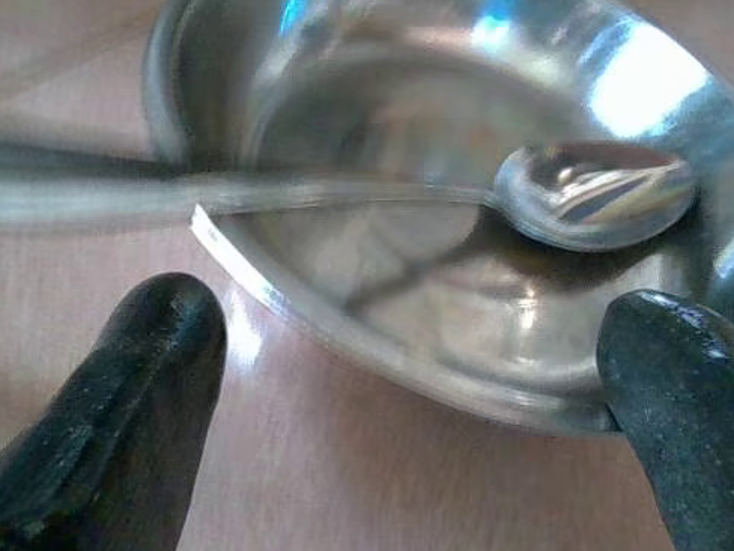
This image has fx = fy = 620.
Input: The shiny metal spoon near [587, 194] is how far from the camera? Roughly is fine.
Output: 17 cm
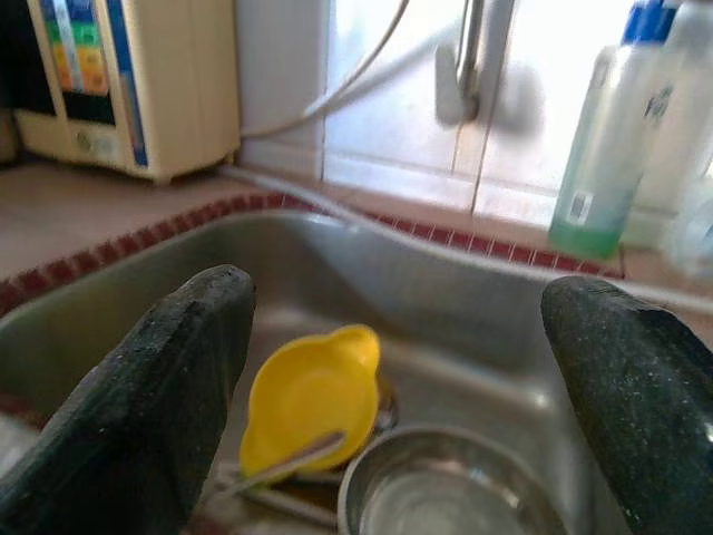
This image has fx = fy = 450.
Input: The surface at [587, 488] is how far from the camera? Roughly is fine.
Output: 33 cm
